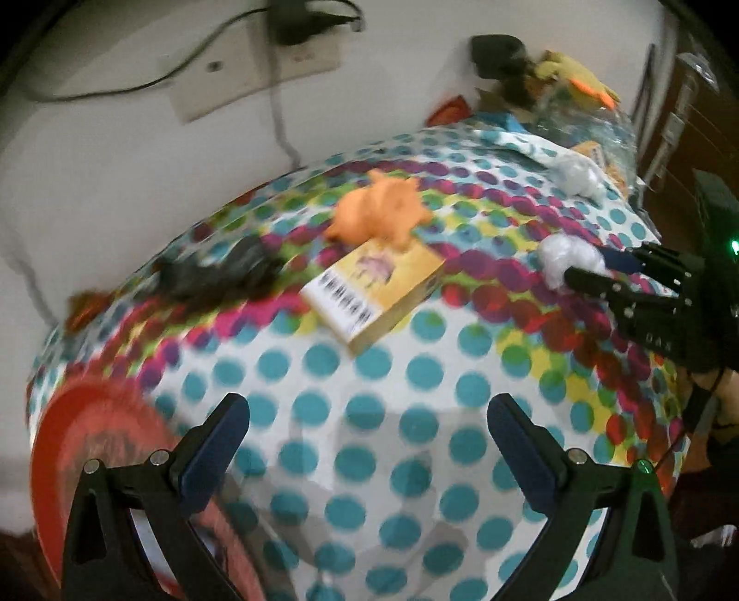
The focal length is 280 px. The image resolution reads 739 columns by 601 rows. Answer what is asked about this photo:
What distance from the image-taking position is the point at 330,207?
26.0 centimetres

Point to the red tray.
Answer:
(69, 444)

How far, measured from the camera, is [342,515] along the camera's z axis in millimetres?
136

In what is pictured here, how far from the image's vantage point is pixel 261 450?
157 mm

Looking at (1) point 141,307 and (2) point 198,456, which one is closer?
(2) point 198,456

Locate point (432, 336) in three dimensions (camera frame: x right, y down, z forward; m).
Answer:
(0.043, 0.015, 0.189)

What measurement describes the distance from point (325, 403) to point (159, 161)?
270 mm

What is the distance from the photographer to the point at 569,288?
7.37 inches

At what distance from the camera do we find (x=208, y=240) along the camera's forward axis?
25.2 cm

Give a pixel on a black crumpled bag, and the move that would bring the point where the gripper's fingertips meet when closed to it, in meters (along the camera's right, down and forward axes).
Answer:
[216,273], offset (-0.112, -0.065, 0.058)

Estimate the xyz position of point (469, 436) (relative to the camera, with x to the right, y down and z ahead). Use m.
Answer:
(0.062, 0.074, 0.155)

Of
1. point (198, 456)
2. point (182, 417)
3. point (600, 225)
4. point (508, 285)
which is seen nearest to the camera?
point (198, 456)

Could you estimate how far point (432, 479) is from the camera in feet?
0.471

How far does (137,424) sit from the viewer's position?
0.155 meters

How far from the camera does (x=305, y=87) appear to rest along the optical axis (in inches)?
8.73

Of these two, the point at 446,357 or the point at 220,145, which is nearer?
the point at 446,357

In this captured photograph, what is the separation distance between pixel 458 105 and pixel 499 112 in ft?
0.254

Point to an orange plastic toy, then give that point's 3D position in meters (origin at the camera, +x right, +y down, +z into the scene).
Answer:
(377, 213), at (0.005, -0.062, 0.169)

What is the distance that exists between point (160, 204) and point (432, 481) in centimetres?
34.2

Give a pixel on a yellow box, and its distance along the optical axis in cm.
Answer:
(374,291), 17.4 cm

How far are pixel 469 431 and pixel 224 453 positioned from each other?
0.450ft
